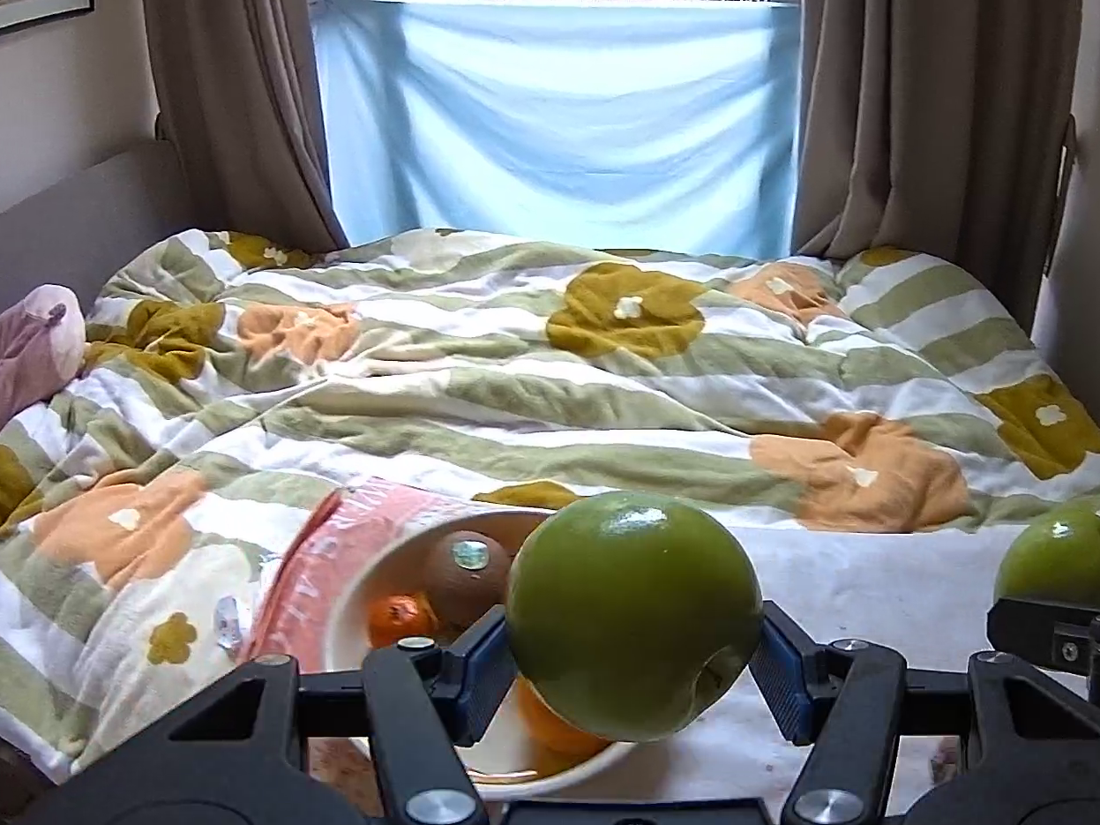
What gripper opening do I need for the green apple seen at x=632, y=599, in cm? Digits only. 4.8
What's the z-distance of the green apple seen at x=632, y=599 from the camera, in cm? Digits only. 11.6
